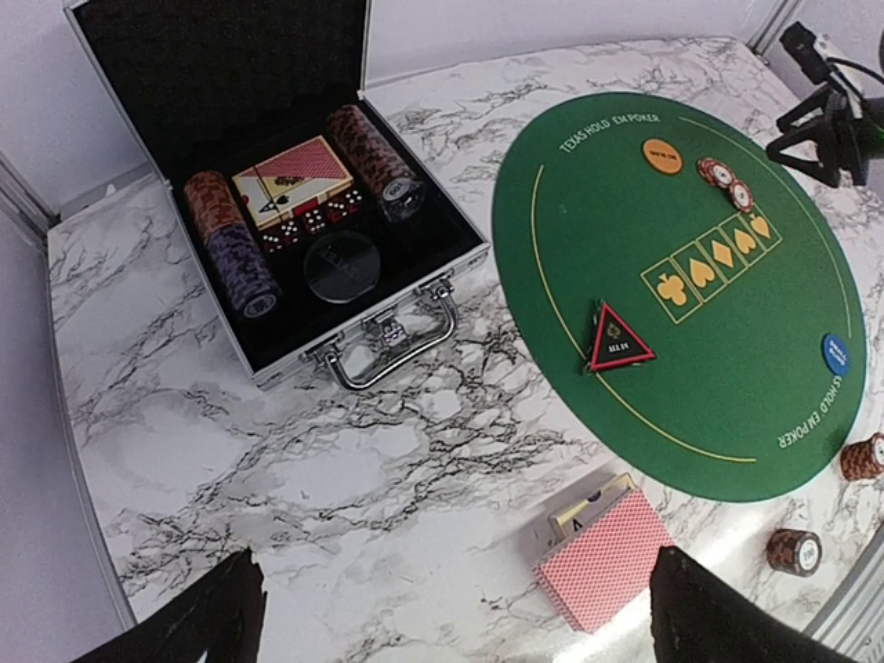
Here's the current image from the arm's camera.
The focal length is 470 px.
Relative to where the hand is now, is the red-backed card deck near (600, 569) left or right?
right
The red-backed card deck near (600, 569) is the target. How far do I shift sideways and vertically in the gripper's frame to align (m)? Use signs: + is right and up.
(+0.10, -0.16)
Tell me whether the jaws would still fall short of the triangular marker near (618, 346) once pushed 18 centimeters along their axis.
Yep
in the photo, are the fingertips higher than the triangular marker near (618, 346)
Nope
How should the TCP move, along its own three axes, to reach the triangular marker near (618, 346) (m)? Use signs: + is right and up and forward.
(+0.13, -0.07, +0.26)
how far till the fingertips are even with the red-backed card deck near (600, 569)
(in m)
0.12
